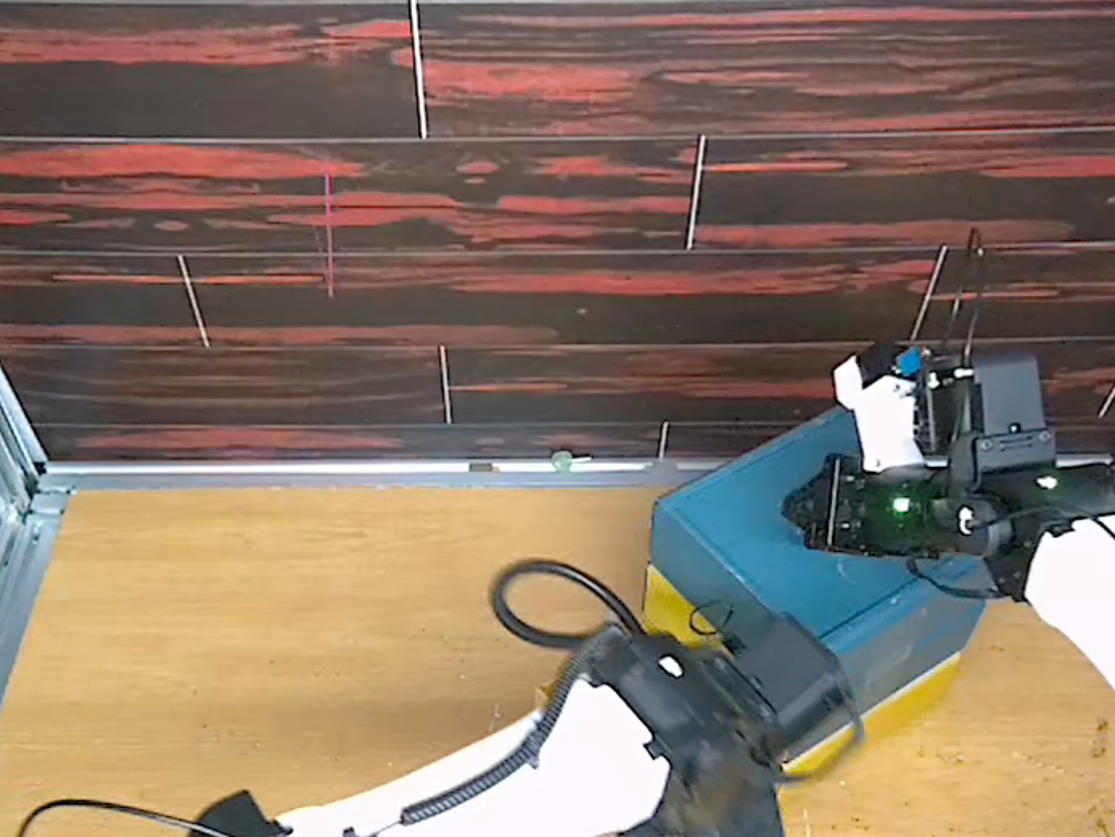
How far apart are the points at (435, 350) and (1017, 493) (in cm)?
63.5
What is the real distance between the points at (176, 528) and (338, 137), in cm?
44.5
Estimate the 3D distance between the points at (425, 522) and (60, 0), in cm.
55.0
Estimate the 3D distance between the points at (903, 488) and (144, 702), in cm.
67.7
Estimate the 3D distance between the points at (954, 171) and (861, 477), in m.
0.354
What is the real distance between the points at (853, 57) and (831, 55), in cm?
2.0
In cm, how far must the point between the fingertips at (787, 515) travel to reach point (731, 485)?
5.0
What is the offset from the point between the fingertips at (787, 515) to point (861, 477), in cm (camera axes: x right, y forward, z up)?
2.8, -10.1, 2.0
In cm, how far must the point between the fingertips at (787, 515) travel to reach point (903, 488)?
13.8
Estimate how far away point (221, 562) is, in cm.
117.5
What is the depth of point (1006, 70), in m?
0.920
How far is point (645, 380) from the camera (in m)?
1.179
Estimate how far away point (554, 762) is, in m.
0.550
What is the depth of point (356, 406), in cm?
119.6
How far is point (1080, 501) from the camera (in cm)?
64.7
